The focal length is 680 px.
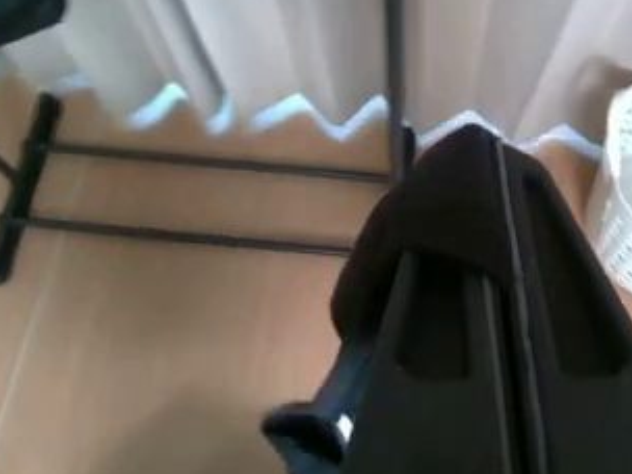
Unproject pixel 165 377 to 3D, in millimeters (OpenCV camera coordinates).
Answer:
(-269, 257, 1343)

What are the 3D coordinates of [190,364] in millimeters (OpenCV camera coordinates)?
(-225, 236, 1344)

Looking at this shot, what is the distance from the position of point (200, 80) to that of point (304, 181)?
0.29 meters

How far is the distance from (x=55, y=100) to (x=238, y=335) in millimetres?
662

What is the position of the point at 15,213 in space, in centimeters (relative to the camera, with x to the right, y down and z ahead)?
(-58.2, -5.1, 146.2)

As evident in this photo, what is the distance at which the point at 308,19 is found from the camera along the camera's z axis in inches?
43.16

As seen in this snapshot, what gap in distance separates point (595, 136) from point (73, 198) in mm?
1081

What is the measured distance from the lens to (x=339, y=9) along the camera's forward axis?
1.10 meters

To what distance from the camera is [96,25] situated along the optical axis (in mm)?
1258

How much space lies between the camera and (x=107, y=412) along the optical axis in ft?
4.38

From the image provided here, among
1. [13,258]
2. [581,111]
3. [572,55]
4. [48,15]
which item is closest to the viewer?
[48,15]

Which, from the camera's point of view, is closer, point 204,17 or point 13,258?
point 204,17

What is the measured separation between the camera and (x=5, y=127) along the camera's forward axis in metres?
1.55

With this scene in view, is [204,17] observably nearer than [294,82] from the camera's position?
Yes

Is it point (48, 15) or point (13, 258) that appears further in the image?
point (13, 258)

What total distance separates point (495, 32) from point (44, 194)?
3.166ft

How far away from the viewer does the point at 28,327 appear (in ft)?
4.61

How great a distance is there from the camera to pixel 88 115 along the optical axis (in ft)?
5.08

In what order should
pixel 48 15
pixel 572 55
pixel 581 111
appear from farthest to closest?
pixel 581 111, pixel 572 55, pixel 48 15

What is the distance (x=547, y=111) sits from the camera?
50.05 inches

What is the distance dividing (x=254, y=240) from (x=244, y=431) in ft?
1.18

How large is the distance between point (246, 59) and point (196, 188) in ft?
1.03

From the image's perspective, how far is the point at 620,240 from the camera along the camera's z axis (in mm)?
1098
